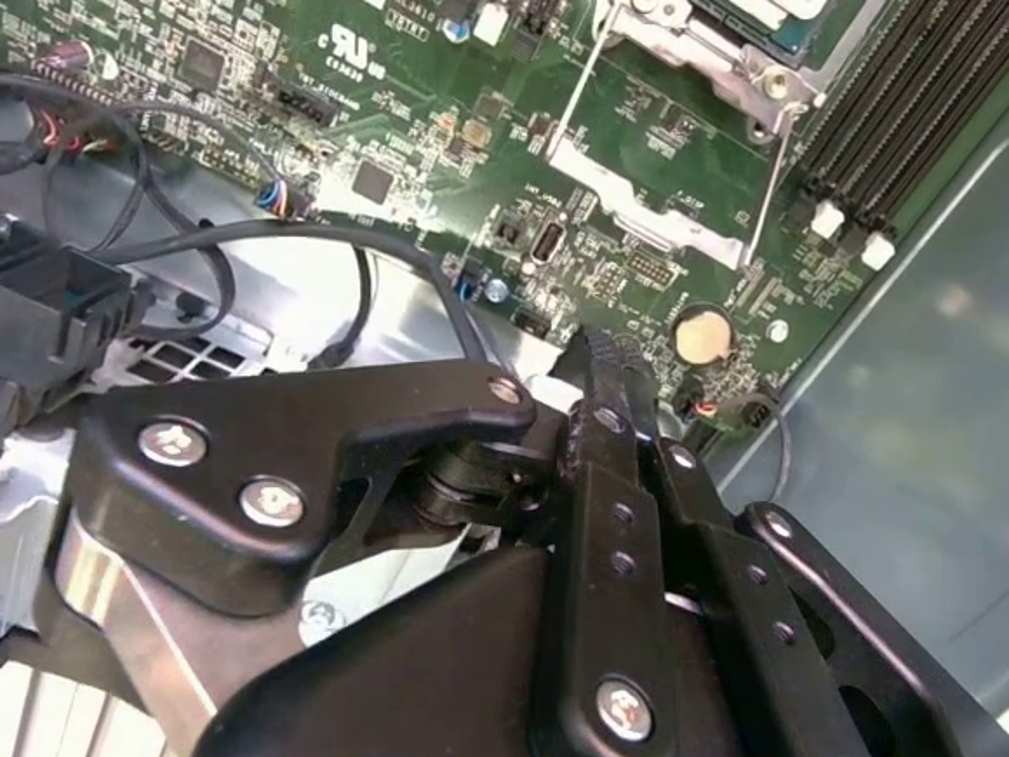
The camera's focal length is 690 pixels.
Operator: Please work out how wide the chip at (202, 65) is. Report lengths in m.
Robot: My estimate is 0.013 m.
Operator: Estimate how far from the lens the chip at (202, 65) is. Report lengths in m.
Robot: That's 0.208 m.
